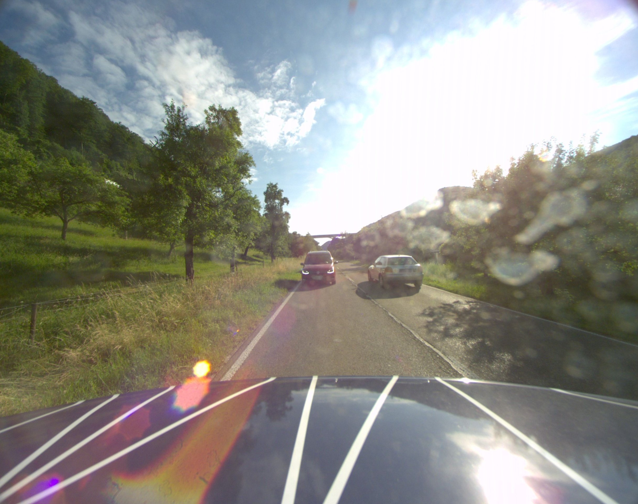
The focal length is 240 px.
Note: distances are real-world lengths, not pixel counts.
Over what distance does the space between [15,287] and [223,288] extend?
6.50m

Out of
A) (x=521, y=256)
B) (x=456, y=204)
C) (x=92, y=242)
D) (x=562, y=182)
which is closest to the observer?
(x=562, y=182)

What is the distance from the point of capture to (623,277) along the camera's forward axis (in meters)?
11.1

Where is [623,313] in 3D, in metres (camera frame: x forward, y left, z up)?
(10.79, -13.63, -2.75)

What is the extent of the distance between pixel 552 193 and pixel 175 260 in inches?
792

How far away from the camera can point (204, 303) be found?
768cm

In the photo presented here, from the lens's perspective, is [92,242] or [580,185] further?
[92,242]

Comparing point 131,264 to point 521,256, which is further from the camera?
point 131,264

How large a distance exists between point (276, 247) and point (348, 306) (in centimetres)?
2137

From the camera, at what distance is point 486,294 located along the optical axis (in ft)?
25.7

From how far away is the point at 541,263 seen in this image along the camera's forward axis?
8.58 m

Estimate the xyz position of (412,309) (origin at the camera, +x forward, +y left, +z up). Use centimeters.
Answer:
(687, -271, -165)

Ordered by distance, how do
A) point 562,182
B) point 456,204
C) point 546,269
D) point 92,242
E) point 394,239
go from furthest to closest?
point 394,239 > point 92,242 > point 456,204 > point 546,269 > point 562,182

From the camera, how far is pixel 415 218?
29476 mm

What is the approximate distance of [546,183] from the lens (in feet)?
25.8

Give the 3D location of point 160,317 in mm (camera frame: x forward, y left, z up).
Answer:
(5629, 3813, -1574)

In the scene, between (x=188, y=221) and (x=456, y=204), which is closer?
(x=188, y=221)

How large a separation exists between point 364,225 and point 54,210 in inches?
2233

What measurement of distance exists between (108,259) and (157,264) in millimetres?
2695

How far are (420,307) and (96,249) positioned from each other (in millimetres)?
18712

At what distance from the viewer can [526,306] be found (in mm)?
6245

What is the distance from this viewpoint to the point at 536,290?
491 inches

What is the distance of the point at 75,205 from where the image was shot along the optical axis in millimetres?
14790
